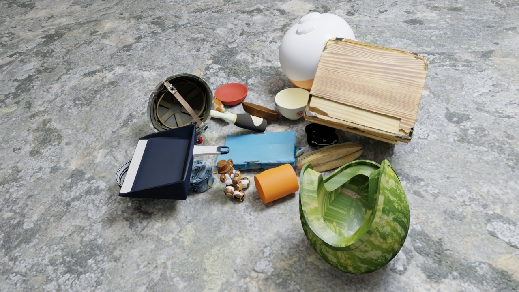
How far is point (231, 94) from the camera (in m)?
1.33
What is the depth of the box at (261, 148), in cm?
111.4
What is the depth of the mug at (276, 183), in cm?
99.0
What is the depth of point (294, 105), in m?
1.19
